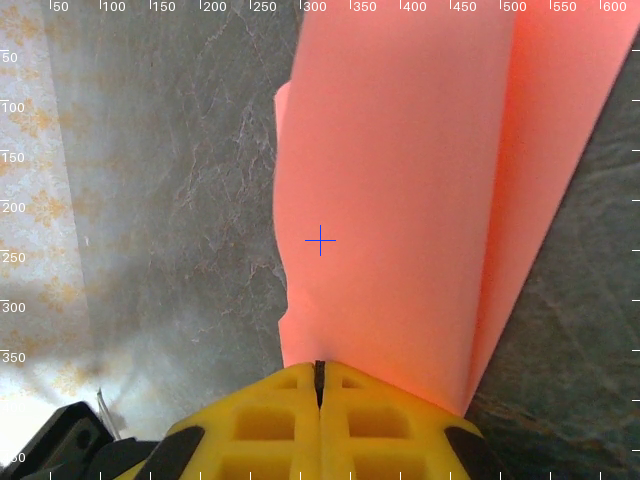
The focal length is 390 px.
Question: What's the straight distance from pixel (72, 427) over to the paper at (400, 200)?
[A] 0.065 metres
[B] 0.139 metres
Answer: B

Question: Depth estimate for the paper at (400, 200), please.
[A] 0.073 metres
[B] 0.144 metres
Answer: A

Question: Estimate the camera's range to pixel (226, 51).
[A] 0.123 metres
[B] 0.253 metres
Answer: A

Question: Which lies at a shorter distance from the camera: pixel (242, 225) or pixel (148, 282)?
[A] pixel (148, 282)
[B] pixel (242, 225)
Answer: B

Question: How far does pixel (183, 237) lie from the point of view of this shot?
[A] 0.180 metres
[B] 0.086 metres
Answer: A

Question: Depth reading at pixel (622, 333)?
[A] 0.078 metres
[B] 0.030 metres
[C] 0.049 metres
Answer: C

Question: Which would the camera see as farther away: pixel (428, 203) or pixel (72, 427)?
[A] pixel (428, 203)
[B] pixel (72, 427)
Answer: B

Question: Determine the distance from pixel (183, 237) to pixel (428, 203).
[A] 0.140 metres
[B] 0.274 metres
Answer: A

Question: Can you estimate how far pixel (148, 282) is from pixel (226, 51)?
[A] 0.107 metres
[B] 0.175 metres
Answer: B

